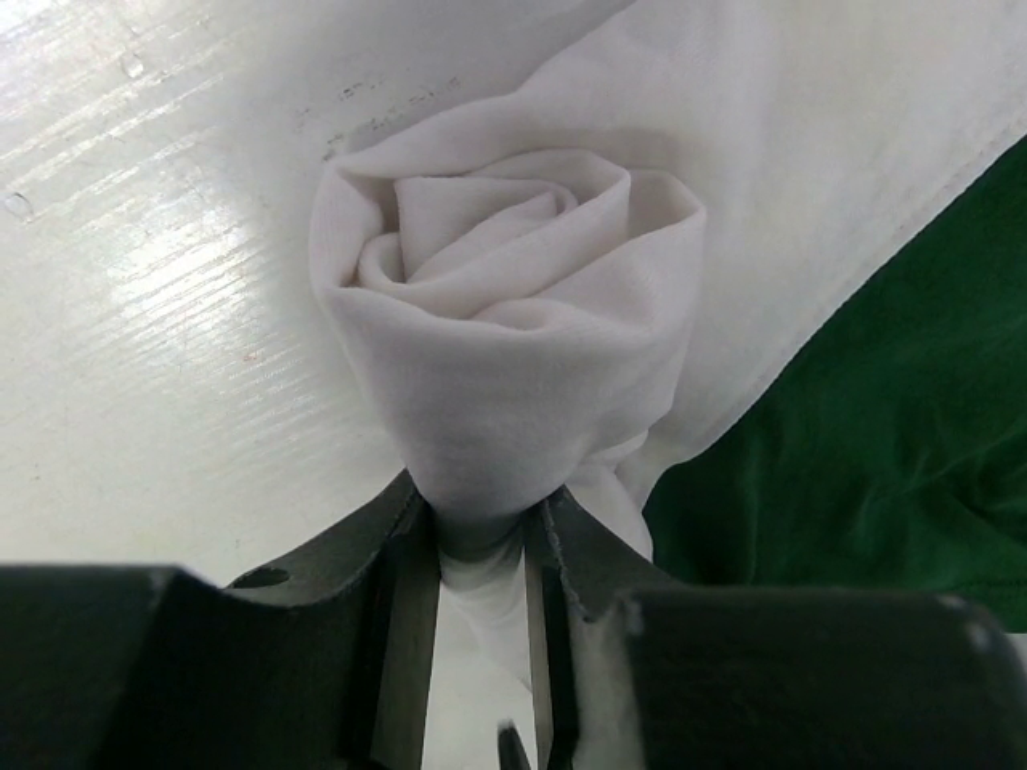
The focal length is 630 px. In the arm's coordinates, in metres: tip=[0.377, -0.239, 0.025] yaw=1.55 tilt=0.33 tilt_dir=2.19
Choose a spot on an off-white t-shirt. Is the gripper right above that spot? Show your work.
Off-white t-shirt: pixel (514, 323)
Going straight down, the gripper lands at: (486, 463)
Gap right in the picture ≈ 0.002 m
Gap up in the picture ≈ 0.049 m
Picture right, in the arm's axes = (cos(yaw), sin(yaw)) = (cos(1.55), sin(1.55)) = (0.021, 1.000)
Picture up, in the arm's axes = (-sin(yaw), cos(yaw)) = (-1.000, 0.021)
Move = gap right × picture right + gap up × picture up = 0.002 × (0.021, 1.000) + 0.049 × (-1.000, 0.021) = (-0.049, 0.003) m
Goal = tip + move = (0.377, -0.239) + (-0.049, 0.003) = (0.328, -0.236) m
Length of the move = √((-0.049)² + 0.003²) = 0.049 m
Lined up (within 0.02 m)? 0.049 ≥ 0.02, so no
